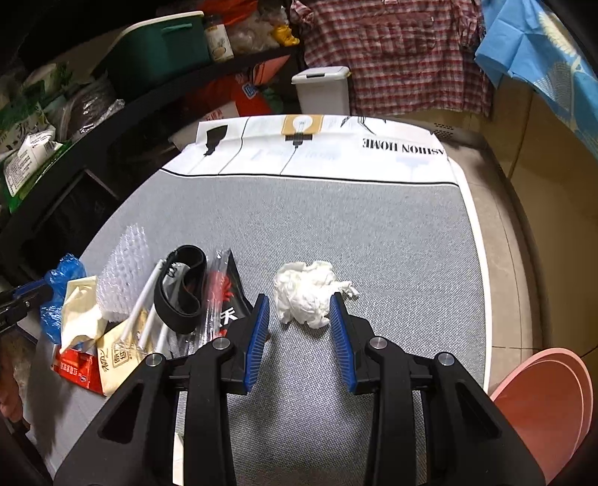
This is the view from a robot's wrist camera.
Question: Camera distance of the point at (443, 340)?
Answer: 11.0 cm

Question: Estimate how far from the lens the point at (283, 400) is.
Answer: 11.3 cm

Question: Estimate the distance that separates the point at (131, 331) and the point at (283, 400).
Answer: 11.9 cm

